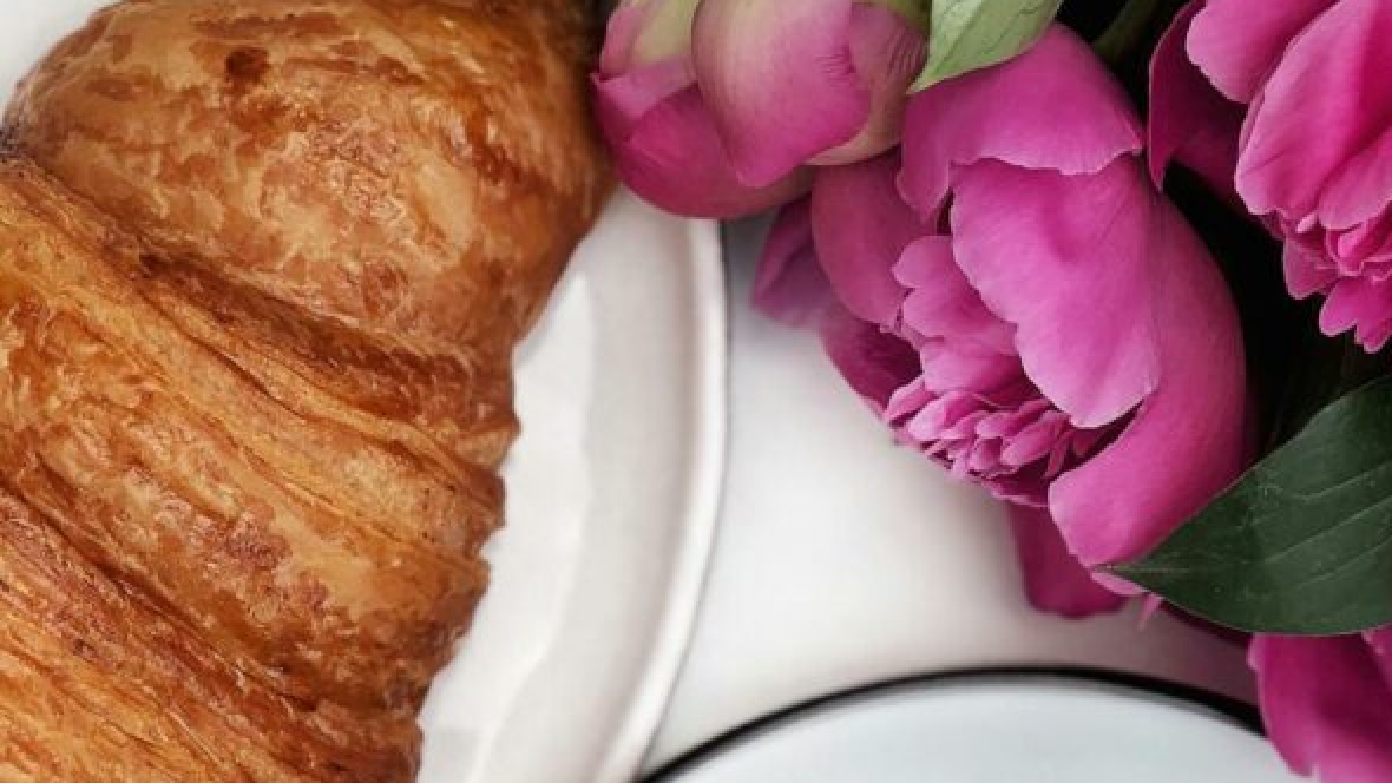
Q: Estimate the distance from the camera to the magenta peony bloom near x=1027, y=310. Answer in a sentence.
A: In camera coordinates, the magenta peony bloom near x=1027, y=310 has a depth of 0.341 metres.
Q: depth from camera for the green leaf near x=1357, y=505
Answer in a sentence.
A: Relative to the camera, the green leaf near x=1357, y=505 sits at a depth of 0.357 metres.
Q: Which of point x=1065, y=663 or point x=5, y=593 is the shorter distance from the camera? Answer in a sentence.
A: The nearer to the camera, of point x=1065, y=663 and point x=5, y=593, is point x=5, y=593.
